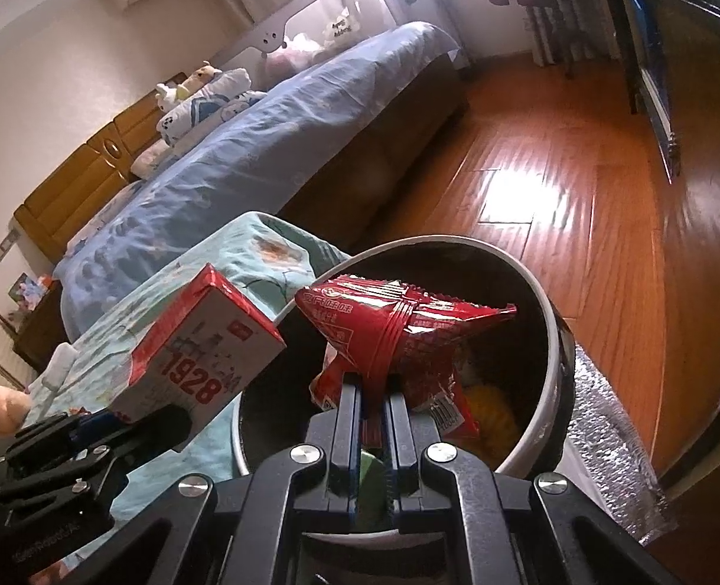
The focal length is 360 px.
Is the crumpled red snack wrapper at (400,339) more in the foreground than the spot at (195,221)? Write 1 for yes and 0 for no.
1
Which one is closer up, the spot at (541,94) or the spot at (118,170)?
The spot at (541,94).
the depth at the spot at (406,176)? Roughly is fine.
Around 135 centimetres.
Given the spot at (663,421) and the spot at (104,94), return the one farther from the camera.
The spot at (104,94).
